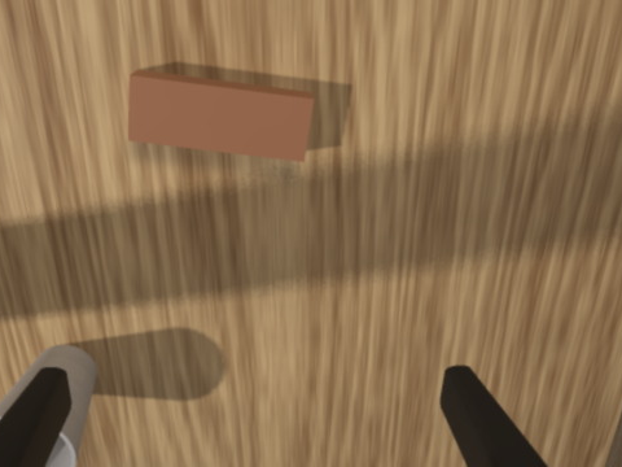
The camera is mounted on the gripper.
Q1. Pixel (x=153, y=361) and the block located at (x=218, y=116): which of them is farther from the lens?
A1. pixel (x=153, y=361)

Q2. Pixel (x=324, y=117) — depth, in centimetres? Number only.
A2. 37.6

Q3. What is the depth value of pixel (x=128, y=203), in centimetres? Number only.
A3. 38.9

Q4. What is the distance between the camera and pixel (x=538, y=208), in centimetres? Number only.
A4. 41.8

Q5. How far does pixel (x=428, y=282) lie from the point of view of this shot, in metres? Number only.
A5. 0.437

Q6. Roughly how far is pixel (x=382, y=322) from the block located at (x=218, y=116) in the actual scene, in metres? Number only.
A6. 0.214

